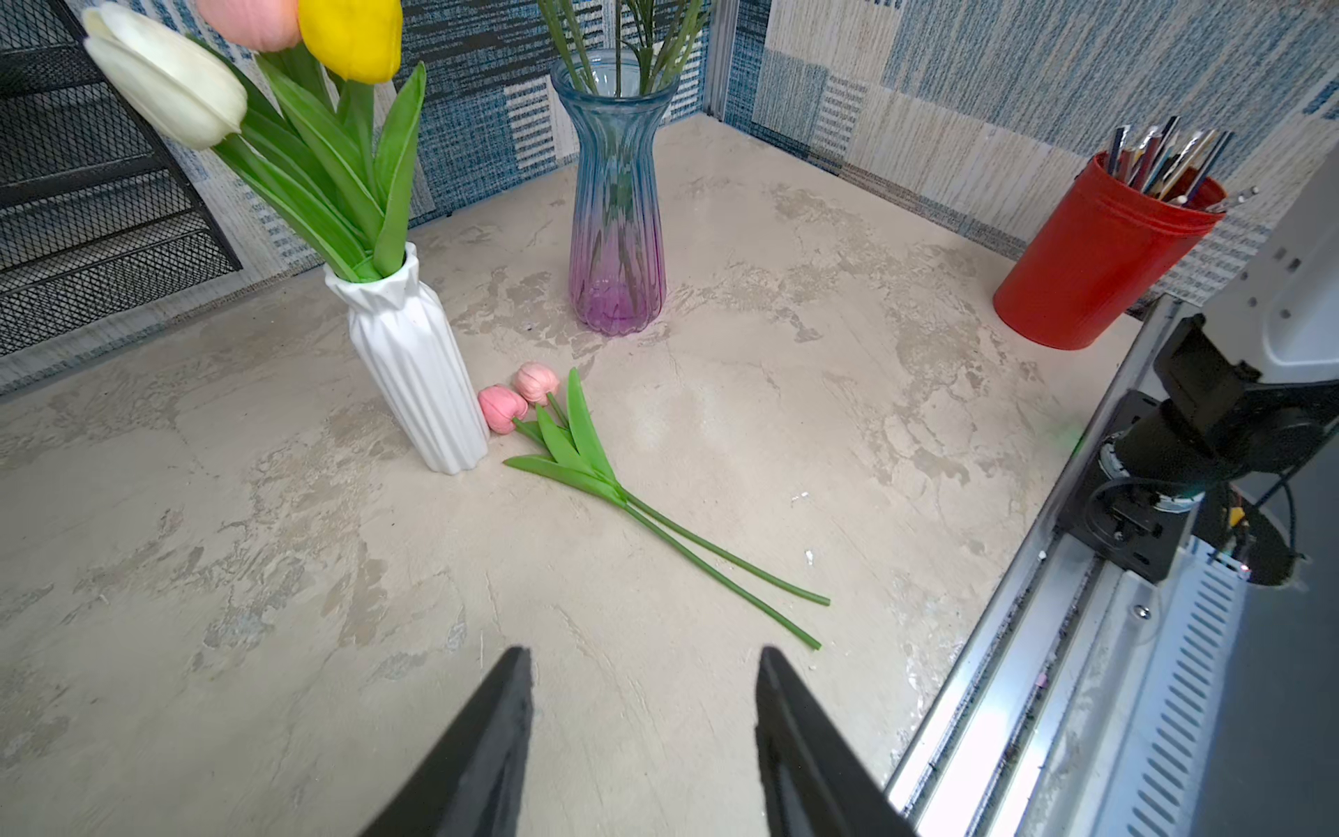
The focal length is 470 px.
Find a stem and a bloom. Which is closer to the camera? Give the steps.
Stem: pixel (634, 501), depth ≈ 38.6 cm
Bloom: pixel (174, 82), depth ≈ 16.1 cm
Depths: 16.1 < 38.6
Answer: bloom
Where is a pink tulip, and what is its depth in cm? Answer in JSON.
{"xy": [267, 30], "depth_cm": 16.9}
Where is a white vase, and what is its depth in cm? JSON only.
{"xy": [402, 335], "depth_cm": 28.8}
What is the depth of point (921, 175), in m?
0.71
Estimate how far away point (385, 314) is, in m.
0.28
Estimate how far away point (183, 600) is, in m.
0.34
